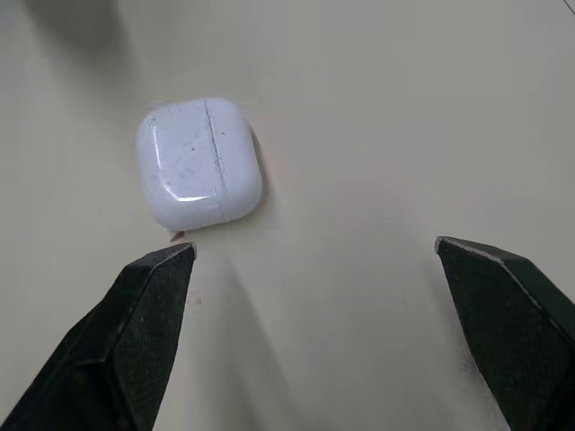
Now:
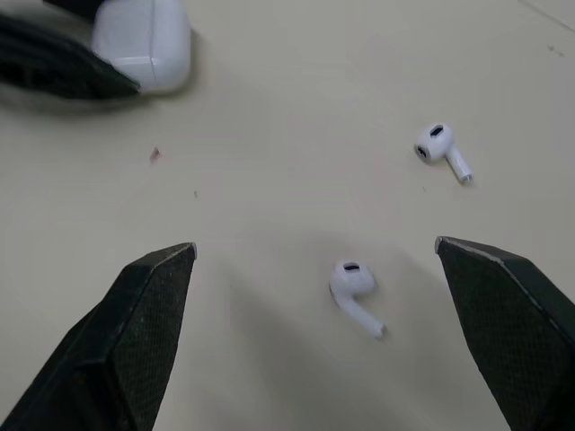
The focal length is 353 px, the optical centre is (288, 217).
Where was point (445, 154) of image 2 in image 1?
hidden
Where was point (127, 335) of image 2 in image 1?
on the gripper
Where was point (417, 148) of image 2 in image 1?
hidden
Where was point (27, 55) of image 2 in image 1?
moved
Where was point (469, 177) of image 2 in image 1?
hidden
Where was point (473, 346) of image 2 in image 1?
on the gripper
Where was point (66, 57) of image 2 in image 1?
moved
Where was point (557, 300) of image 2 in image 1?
on the gripper
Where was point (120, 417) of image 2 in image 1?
on the gripper
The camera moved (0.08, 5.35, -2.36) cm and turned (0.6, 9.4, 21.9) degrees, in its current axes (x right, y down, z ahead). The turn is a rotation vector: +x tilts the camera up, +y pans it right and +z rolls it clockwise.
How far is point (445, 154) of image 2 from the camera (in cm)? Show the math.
Match in image 1: hidden, so can't triangulate
Estimated depth ~ 16.1 cm
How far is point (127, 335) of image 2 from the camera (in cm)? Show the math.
Match in image 1: it moves with the camera, so can't triangulate
Estimated depth ~ 6.1 cm
